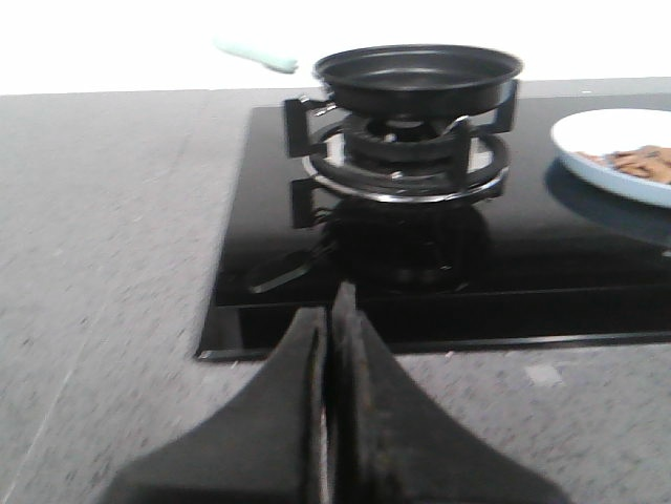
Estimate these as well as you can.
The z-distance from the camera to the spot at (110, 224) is 38.0cm.
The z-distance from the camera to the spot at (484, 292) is 29.4cm.
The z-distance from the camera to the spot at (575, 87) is 67.8cm.
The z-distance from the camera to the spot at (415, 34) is 67.9cm.
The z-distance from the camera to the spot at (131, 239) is 36.0cm.
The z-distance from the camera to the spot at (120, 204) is 40.8cm.
